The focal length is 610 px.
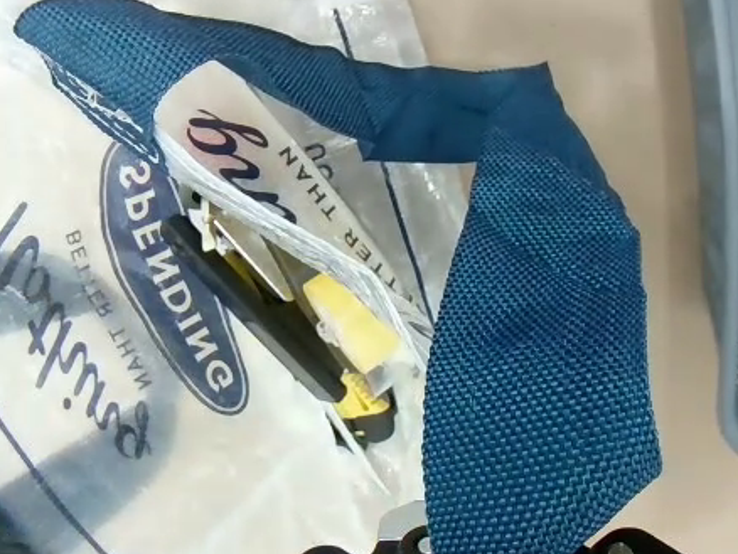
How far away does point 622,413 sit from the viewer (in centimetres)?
10.0

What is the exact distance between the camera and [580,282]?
0.114 meters

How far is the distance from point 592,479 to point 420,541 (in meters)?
0.034

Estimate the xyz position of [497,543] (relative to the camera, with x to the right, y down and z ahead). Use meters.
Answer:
(0.021, 0.044, 0.091)

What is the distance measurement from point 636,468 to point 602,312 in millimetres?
31

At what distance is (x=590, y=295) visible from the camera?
11.3cm

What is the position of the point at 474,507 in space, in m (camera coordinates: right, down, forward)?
(0.017, 0.038, 0.095)

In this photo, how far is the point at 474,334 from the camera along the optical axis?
0.363ft

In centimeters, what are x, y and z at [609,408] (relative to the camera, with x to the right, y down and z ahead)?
(4.3, 2.3, 10.0)

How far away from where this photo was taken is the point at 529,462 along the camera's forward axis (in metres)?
0.096

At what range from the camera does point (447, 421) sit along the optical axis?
4.08 inches

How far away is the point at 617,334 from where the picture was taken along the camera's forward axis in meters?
0.109

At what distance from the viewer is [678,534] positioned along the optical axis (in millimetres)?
329

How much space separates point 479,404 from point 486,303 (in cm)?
2.0

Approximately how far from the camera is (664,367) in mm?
316
